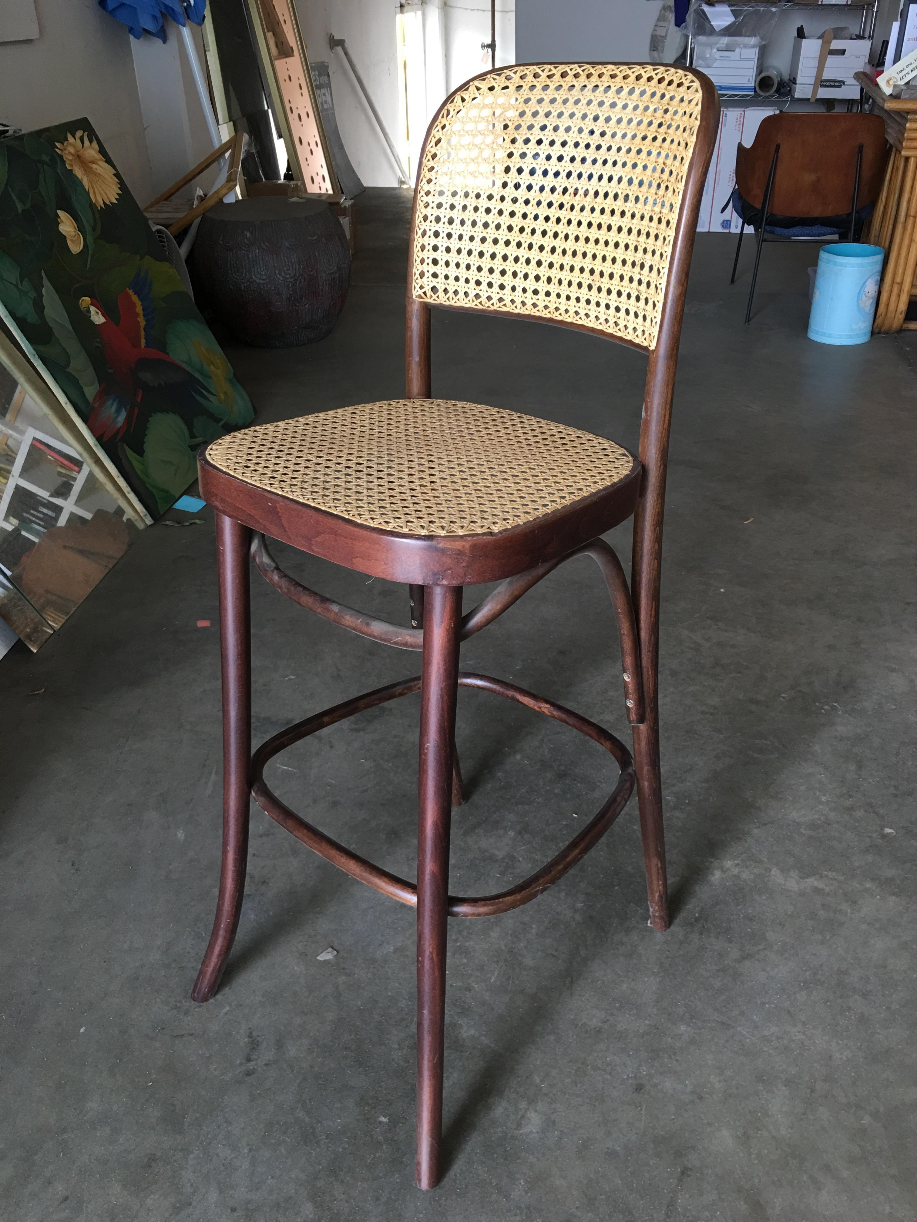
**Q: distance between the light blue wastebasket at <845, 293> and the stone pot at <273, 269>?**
1.85 metres.

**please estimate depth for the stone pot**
4.80 metres.

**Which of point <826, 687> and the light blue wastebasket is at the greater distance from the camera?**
The light blue wastebasket.

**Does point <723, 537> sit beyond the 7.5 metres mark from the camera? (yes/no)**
No.

